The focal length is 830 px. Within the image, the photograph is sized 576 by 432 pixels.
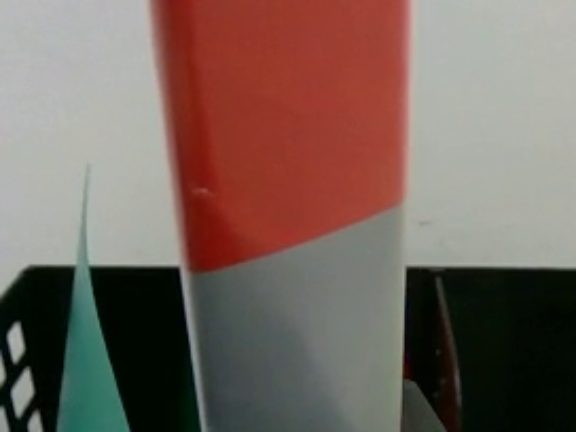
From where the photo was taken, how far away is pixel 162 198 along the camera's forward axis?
1.900ft

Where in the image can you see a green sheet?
(90,403)

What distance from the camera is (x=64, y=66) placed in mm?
559

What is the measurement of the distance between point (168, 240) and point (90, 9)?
156 millimetres

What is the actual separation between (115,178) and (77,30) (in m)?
0.097

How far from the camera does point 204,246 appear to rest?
69 mm

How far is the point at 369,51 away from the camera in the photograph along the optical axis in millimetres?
65

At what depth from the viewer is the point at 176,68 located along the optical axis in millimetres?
64

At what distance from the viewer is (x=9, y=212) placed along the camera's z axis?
0.598 metres

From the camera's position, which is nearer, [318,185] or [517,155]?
[318,185]

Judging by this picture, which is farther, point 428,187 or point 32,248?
point 32,248

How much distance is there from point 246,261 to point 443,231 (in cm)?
50.0

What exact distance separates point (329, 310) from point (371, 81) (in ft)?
0.064

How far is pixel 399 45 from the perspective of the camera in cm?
6.6

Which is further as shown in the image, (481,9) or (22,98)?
(22,98)

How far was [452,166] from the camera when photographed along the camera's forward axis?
0.542 metres

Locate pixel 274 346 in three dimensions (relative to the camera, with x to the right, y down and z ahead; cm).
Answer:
(-0.1, 1.1, 7.2)

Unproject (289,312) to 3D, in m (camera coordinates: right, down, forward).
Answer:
(0.000, 0.008, 0.071)
